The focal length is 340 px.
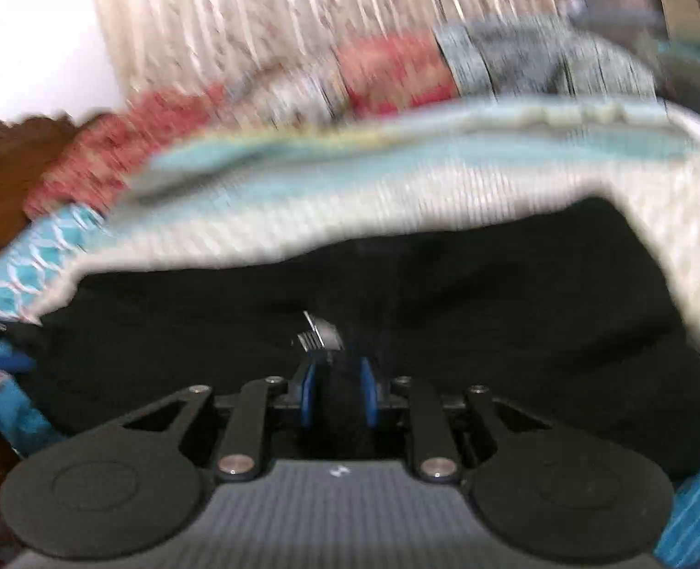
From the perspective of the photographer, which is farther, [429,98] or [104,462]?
[429,98]

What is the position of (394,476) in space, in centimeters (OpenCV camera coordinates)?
(0.8, 3.4, 5.4)

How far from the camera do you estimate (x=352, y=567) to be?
34mm

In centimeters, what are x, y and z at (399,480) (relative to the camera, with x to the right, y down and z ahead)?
(0.9, 3.5, 5.3)

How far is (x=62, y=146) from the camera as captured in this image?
2.990 feet

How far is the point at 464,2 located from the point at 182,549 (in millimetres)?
1296

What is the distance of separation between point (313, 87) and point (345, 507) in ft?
2.551

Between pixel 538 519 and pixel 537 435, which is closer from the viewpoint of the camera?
pixel 538 519

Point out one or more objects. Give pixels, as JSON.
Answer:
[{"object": "zipper", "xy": [320, 336]}]

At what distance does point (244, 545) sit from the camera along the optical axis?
3.6cm

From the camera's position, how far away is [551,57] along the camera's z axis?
0.518 meters

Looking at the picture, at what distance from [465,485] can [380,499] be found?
0.053 ft

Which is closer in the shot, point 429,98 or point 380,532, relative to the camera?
point 380,532

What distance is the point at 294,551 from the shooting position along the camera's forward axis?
3.6 cm

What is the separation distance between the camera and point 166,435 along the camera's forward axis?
0.059 metres

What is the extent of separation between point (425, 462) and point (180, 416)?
2.19 inches

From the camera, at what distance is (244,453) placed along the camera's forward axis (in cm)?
5.8

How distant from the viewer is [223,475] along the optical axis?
0.169 ft
